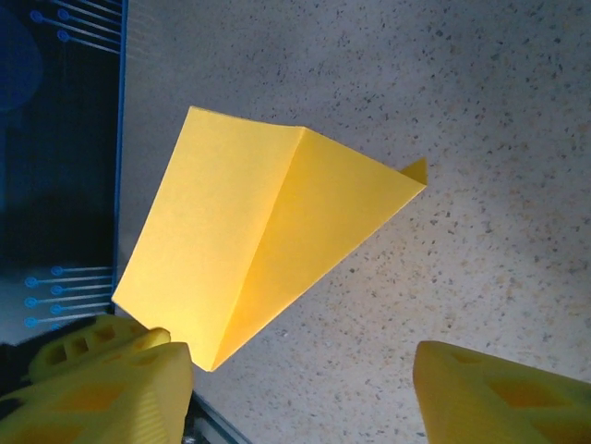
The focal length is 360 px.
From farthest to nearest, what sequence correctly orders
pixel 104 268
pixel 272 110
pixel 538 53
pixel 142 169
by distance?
pixel 104 268 → pixel 142 169 → pixel 272 110 → pixel 538 53

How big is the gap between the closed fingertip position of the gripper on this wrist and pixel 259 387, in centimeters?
28.0

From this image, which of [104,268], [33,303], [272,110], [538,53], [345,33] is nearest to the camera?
[538,53]

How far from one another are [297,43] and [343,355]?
0.852 feet

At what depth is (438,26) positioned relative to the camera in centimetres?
21.6

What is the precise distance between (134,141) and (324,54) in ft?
1.48

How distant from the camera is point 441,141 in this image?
21.4 cm

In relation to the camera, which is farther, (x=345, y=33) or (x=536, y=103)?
(x=345, y=33)

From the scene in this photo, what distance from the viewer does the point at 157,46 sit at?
55.1cm

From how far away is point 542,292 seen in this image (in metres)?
0.17

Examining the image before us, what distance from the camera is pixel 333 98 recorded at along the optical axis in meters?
0.28

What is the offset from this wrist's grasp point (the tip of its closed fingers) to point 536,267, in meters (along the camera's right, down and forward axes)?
(0.117, -0.014, 0.084)

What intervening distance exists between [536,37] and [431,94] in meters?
0.06

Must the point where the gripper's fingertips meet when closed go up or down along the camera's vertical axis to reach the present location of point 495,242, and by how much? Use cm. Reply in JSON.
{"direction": "up", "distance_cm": 2.6}

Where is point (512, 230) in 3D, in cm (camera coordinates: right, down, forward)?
(11.2, 0.3, 18.5)

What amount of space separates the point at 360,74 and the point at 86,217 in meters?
0.65

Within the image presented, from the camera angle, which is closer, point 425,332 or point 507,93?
point 507,93

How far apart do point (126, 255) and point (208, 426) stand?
349mm

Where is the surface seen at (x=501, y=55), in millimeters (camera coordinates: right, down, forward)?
(109, -91, 190)

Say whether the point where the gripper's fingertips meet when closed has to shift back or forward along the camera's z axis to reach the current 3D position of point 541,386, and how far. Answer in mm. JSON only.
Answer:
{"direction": "back", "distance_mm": 26}

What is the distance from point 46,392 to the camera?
6.6 centimetres

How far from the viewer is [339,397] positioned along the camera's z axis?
0.27 metres

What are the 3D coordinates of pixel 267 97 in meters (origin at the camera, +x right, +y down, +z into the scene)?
(-0.028, -0.121, 0.341)

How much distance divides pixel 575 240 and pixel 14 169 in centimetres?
78.4

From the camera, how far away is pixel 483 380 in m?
0.07

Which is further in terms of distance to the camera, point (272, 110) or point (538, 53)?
point (272, 110)

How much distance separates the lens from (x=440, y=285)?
0.21 metres
